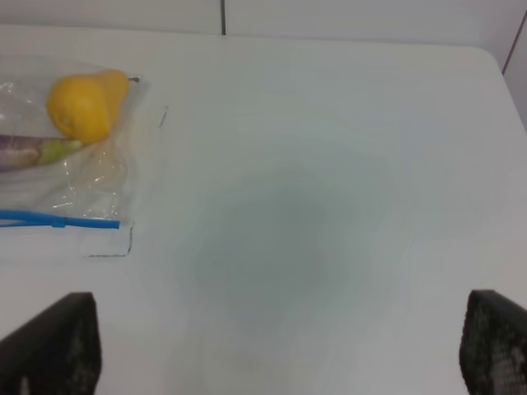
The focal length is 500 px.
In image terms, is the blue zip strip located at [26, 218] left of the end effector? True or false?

True

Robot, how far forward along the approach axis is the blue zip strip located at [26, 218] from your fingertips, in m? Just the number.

0.294

